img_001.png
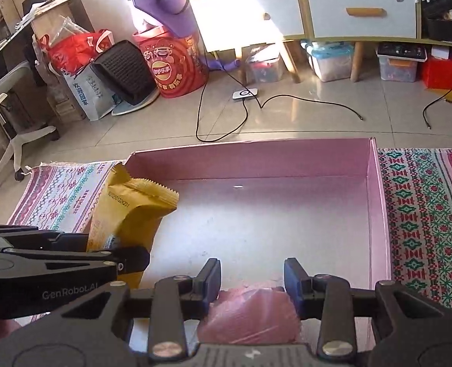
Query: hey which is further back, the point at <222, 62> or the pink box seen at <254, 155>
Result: It would be the point at <222, 62>.
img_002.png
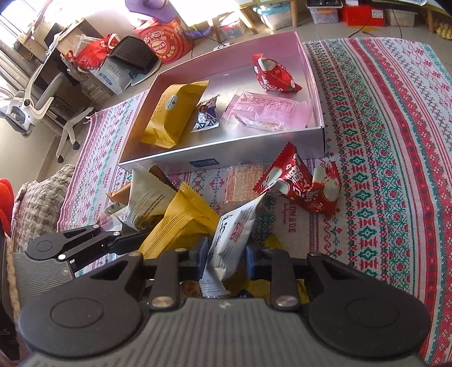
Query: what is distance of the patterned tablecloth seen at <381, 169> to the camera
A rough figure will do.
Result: Looks like 6 inches.
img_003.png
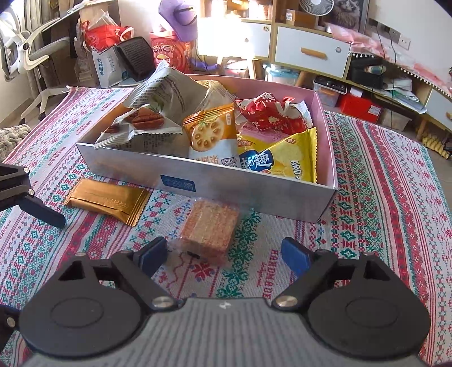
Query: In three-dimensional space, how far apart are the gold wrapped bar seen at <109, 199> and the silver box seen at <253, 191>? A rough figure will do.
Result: My estimate is 5 inches.
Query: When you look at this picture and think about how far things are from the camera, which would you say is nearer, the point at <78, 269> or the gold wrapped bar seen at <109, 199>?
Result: That would be the point at <78, 269>.
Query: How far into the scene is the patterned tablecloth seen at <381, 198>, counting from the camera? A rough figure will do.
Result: It's about 7 inches away.
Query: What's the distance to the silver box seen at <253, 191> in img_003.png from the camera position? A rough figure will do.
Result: Roughly 6 inches from the viewpoint.
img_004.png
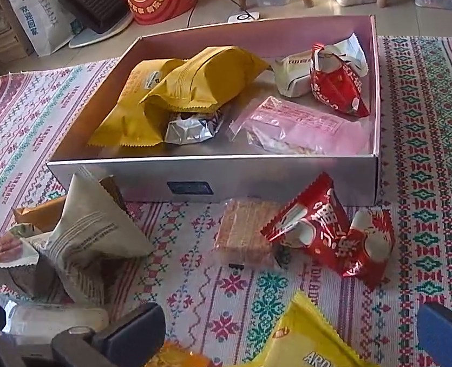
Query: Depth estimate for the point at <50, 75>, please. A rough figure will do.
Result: Somewhere near 21 inches.
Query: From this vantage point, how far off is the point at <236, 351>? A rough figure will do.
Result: 8 inches.
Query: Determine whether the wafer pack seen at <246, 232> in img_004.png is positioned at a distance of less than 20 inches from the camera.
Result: yes
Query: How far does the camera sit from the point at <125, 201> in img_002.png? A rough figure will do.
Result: Close to 10 inches.
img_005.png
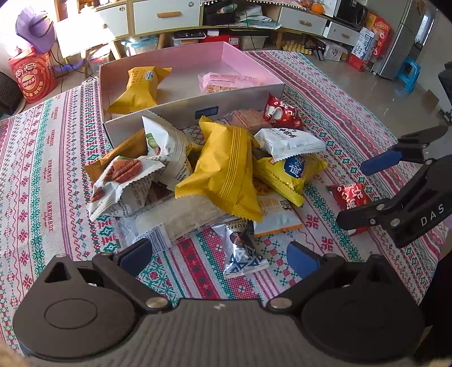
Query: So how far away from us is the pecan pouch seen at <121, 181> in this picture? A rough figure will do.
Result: Around 6 inches.
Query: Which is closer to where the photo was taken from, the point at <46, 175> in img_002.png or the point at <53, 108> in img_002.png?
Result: The point at <53, 108> in img_002.png, I think.
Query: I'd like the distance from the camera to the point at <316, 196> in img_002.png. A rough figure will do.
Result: It's roughly 6 inches from the lens.
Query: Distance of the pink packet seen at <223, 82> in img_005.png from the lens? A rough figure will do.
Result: Its depth is about 11 inches.
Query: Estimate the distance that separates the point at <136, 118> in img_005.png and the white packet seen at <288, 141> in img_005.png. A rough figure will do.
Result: The distance is about 6 inches.
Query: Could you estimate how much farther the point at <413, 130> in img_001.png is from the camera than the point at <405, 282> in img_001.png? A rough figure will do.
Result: Estimated 21 inches.
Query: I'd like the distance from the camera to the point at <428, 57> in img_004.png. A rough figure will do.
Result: Roughly 13 inches.
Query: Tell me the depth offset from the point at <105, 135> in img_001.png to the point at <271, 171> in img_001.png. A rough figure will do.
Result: Just about -39 inches.
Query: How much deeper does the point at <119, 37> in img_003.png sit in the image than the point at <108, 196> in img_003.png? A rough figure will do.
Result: Just about 33 inches.
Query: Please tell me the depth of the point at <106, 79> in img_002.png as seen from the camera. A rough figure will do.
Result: That's 47 inches.
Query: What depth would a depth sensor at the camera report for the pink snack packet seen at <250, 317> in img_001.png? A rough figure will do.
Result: That's 4 inches.
